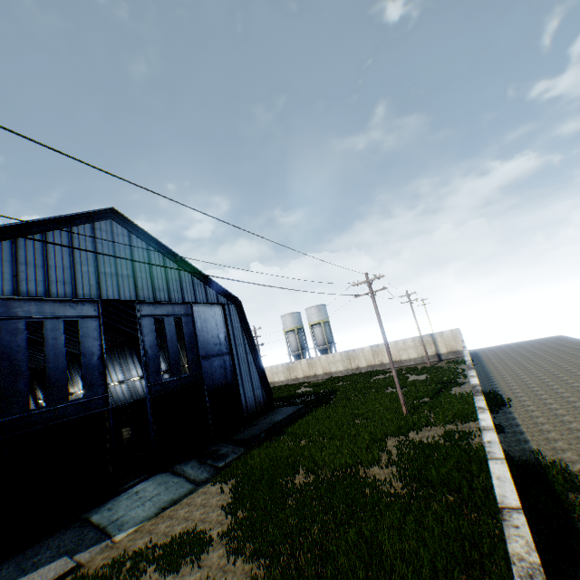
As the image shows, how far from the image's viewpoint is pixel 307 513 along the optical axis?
403 inches

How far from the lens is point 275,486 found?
12.8 m

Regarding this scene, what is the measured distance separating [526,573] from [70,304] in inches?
763

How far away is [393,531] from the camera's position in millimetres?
8180

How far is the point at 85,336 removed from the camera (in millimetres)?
15984

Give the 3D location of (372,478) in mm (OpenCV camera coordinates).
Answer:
(3342, 7615, 11688)

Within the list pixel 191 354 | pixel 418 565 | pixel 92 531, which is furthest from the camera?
pixel 191 354

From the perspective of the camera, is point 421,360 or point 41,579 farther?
point 421,360

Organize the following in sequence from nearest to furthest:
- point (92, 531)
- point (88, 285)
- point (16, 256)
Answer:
point (92, 531), point (16, 256), point (88, 285)

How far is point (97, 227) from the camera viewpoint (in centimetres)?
1852

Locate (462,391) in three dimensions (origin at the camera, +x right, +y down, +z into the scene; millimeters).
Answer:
(13236, 7747, 22234)

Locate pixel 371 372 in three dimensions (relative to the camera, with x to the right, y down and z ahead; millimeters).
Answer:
(11616, 11746, 41531)

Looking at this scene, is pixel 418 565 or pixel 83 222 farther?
pixel 83 222

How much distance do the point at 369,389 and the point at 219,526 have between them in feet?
65.2

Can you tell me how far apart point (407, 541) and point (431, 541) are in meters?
0.67

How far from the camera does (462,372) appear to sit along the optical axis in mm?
28594

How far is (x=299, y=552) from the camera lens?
8555 millimetres

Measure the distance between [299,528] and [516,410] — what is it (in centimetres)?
1392

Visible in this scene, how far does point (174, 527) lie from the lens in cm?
1188

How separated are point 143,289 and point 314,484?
52.0 feet

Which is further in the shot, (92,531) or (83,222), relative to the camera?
(83,222)

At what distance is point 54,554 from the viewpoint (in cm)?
1105

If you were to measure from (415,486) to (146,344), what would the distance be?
16.6 metres
